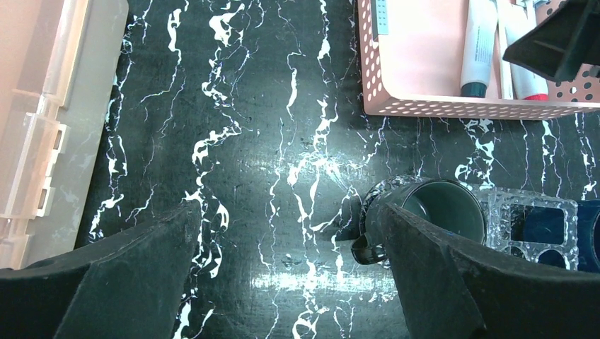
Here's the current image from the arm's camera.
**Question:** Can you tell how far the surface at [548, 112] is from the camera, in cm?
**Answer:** 36.1 centimetres

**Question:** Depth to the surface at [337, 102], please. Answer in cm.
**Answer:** 37.0 centimetres

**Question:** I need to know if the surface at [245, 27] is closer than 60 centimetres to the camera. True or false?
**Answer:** true

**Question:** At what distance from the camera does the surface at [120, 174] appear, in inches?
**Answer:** 12.6 inches

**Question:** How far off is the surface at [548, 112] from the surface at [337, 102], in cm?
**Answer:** 25.2 centimetres

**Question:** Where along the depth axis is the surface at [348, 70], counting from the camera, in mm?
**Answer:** 377 millimetres

